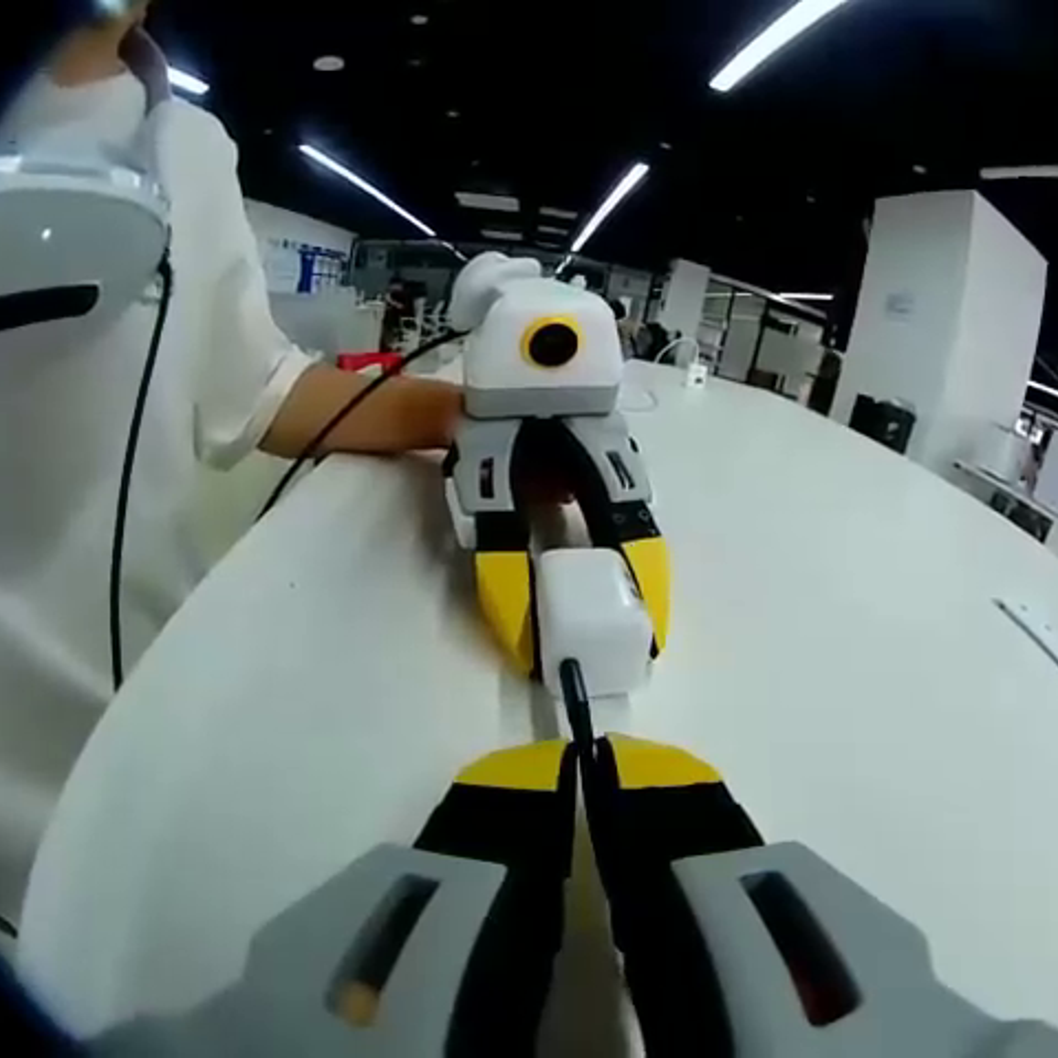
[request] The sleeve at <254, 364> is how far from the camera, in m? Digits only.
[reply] 0.290
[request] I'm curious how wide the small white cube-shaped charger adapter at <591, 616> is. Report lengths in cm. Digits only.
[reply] 3.8
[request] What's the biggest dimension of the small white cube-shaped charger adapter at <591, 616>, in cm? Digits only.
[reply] 5.4
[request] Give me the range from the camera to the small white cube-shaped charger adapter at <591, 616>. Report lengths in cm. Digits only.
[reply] 15.6
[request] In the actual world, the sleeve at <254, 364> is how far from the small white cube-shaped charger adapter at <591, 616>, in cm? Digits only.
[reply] 34.2
